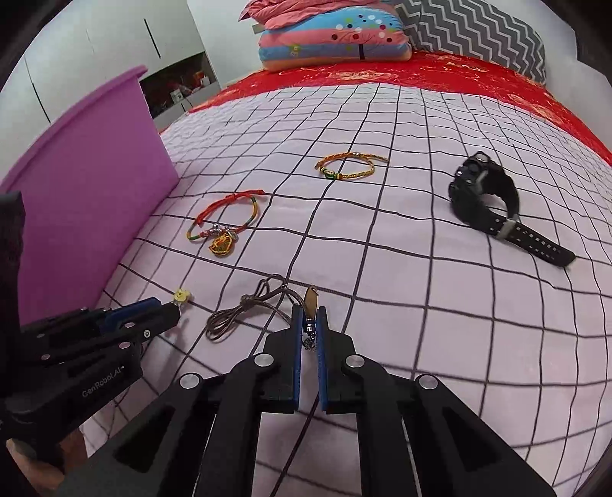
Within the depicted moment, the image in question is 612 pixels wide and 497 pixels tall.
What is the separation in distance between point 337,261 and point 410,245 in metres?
0.05

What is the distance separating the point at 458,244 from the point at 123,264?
0.33 m

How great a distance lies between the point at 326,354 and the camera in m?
0.08

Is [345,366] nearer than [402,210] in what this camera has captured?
Yes

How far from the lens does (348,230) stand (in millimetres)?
171

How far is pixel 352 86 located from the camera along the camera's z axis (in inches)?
16.27

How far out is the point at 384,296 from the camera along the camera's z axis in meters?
0.14

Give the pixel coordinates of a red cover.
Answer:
(439, 77)

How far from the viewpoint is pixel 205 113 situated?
551 mm

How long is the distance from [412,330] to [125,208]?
0.31 meters

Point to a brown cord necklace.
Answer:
[248, 300]

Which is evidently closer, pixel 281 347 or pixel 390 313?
pixel 281 347

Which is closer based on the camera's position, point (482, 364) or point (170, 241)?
point (482, 364)

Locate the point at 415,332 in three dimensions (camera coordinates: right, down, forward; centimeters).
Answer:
(6.2, 4.1, 12.0)

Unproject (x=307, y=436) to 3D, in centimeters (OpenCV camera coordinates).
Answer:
(0.0, 9.4, 10.0)

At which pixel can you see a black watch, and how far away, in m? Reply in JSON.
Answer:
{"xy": [493, 206], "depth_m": 0.159}

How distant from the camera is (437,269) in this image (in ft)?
0.45

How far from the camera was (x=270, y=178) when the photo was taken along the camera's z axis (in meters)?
0.23

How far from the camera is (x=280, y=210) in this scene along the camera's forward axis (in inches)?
7.86

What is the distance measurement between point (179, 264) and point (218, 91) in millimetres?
2398
